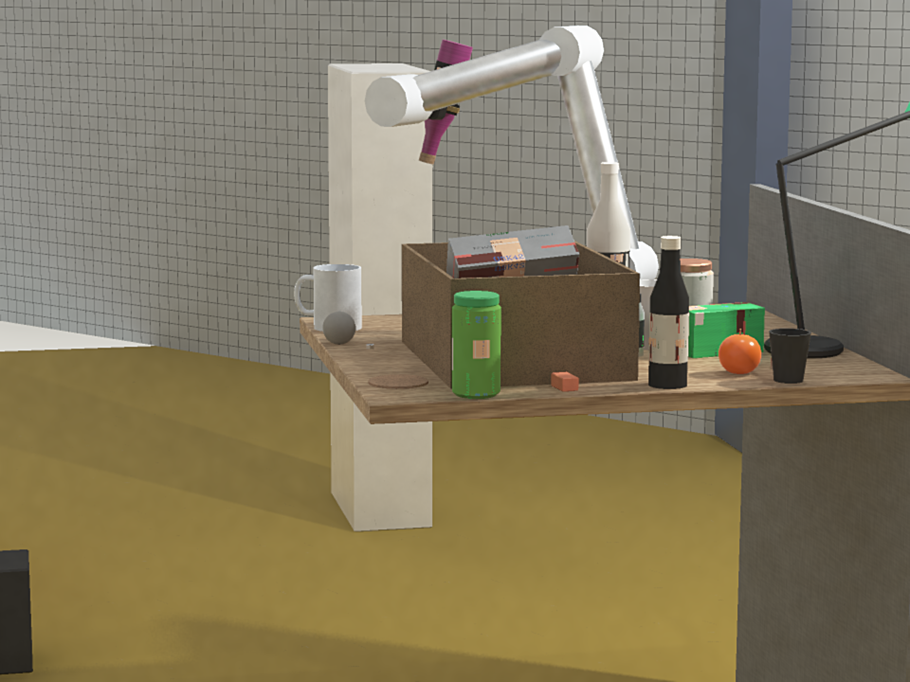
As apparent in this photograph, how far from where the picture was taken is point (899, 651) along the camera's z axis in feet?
10.931

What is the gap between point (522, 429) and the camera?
639.6cm

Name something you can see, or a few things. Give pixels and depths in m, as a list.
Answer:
- box (514,254): 3.281 m
- mug (333,293): 3.629 m

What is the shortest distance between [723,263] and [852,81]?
677 millimetres

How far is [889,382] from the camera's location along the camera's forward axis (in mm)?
3225

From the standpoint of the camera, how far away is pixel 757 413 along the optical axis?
3936 mm

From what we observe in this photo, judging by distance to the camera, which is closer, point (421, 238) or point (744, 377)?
point (744, 377)

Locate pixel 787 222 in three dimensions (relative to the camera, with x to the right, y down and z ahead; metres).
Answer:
(0.548, -0.196, 3.409)

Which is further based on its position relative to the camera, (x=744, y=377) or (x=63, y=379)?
(x=63, y=379)

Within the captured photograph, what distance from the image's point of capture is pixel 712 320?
11.195 feet

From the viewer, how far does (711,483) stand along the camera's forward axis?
5.747 meters

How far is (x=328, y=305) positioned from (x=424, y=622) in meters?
1.145

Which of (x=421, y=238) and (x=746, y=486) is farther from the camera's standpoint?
(x=421, y=238)

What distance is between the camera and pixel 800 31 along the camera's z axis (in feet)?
19.532

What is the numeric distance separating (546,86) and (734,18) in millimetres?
734

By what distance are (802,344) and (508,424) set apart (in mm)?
3295

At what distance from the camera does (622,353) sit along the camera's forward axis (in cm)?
321.8

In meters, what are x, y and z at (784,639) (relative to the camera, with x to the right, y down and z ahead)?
(0.612, 0.556, 3.840)
